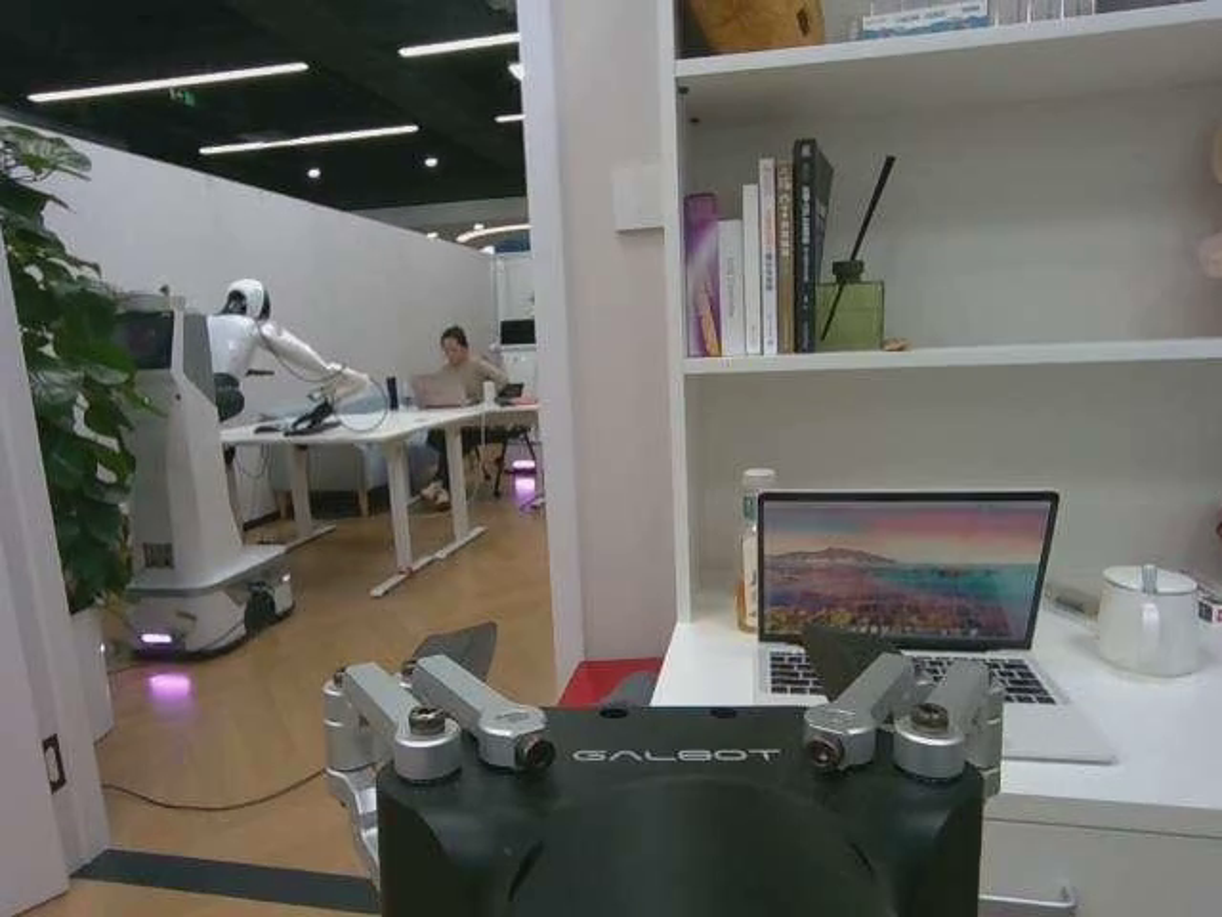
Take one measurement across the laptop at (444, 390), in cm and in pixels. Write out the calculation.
Real size ~ 34.4 cm
Edge pixels: (413, 390), (464, 390)
Size in the image = 464 - 413 = 51 px
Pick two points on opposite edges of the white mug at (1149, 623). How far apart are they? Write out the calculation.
Real size ~ 11.7 cm
Edge pixels: (1149, 566), (1149, 673)
Size in the image = 673 - 566 = 107 px
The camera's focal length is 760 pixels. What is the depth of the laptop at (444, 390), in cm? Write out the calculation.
Depth = focal length * real size / size in the image = 760 * 34.4 / 51 = 512.6 cm
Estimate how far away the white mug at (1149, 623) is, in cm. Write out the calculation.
Depth = focal length * real size / size in the image = 760 * 11.7 / 107 = 83.1 cm
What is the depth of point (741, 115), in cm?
103.4
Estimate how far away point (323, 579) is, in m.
3.628
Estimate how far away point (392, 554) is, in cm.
396.7
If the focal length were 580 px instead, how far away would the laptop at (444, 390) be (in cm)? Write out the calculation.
Depth = focal length * real size / size in the image = 580 * 34.4 / 51 = 391.2 cm
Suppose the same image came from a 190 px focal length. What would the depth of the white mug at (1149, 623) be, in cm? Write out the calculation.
Depth = focal length * real size / size in the image = 190 * 11.7 / 107 = 20.8 cm
